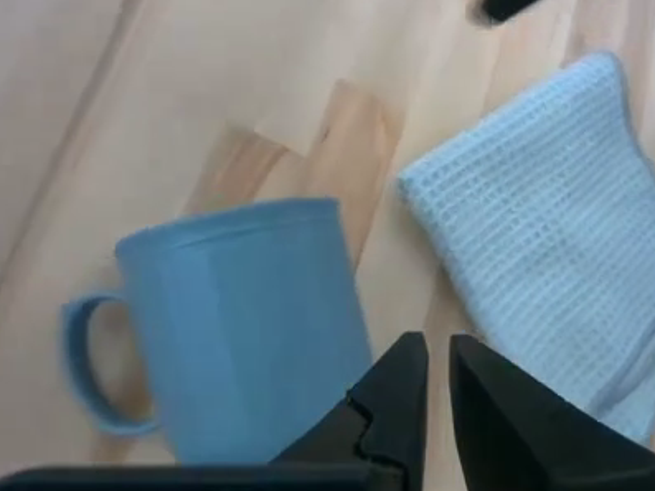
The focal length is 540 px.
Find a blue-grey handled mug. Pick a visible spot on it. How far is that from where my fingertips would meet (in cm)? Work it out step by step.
Where the fingertips would meet: pixel (440, 355), depth ≈ 11.0 cm
Blue-grey handled mug: pixel (238, 292), depth ≈ 17.2 cm
Ahead = object depth - fingertip depth = 17.2 - 11.0 = 6.2 cm
Right of the fingertips ≈ -5.9 cm
Down from the fingertips ≈ -0.9 cm
Straight-line distance = √(ahead² + right² + down²) = √(6.2² + (-5.9)² + (-0.9)²) = 8.6 cm
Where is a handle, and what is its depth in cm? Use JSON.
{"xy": [116, 422], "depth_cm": 21.7}
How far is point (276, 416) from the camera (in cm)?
17.6
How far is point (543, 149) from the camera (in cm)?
30.7
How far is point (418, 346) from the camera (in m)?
0.097
